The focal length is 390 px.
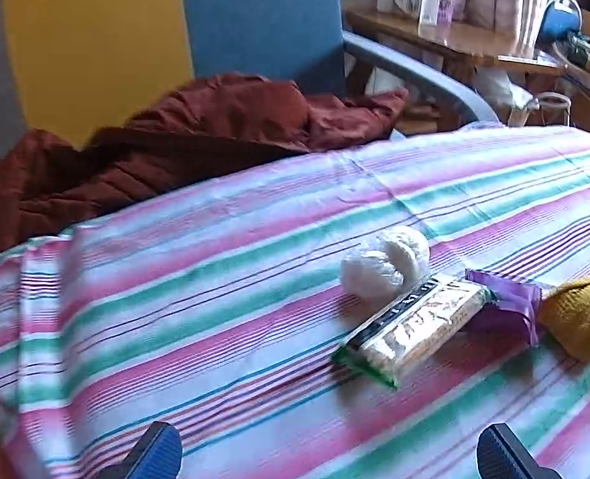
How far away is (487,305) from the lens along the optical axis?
0.794 feet

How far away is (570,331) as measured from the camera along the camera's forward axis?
227 mm

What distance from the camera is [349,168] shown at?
1.332ft

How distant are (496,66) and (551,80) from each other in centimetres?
38.8

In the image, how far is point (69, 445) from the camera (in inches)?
7.74

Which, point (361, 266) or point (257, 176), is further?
point (257, 176)

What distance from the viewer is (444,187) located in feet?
1.27

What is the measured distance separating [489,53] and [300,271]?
884 mm

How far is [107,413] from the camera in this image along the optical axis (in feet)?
0.68

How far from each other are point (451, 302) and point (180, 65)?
30.10 inches

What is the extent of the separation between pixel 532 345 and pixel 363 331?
0.403 ft

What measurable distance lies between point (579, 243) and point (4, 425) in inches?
21.12

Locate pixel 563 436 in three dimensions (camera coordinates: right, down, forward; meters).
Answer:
(0.176, 0.122, 0.185)

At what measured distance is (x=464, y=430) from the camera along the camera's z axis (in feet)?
0.65

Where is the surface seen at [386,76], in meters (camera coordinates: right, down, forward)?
(0.318, -0.613, 1.326)

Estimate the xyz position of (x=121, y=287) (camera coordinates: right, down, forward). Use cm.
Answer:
(-13.8, 3.3, 28.6)

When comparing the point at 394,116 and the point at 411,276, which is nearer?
the point at 411,276

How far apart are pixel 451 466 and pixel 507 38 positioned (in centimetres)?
142.0

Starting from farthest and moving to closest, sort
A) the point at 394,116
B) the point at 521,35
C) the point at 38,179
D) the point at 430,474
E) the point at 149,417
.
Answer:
the point at 521,35 → the point at 394,116 → the point at 38,179 → the point at 149,417 → the point at 430,474

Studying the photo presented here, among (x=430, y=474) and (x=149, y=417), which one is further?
(x=149, y=417)

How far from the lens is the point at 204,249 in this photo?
316mm

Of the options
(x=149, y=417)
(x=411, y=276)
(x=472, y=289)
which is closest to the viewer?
(x=149, y=417)

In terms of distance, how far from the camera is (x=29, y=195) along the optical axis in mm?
430
